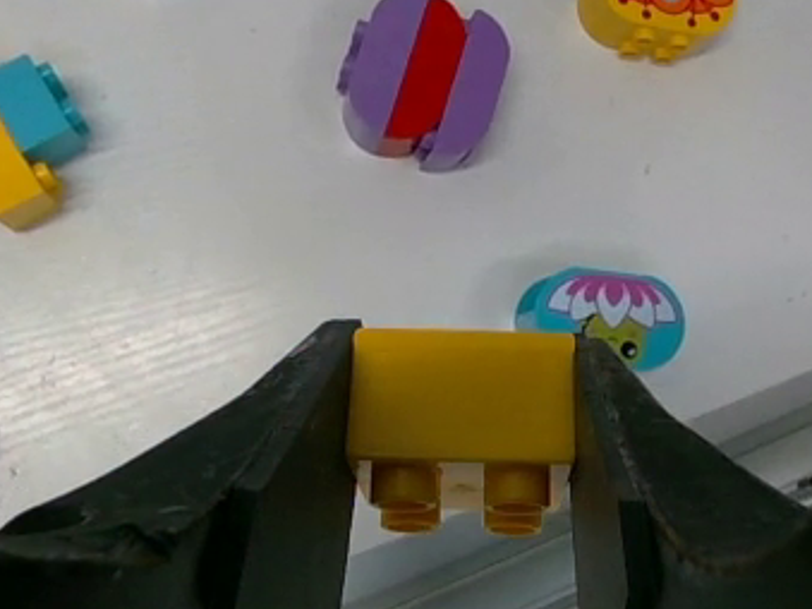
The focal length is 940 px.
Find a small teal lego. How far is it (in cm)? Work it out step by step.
Pixel: (20, 87)
Edges: (8, 63), (67, 159)
Span in the image = sqrt((67 - 8)^2 + (159 - 63)^2) = 113 px
True span: about 3.9 cm
Distance from the camera = focal length * true span / span in the image = 940 * 3.9 / 113 = 32.4 cm
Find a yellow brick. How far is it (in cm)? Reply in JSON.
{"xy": [20, 195], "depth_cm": 32.6}
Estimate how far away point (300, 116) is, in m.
0.39
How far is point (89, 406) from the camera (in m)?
0.35
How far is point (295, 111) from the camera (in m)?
0.39
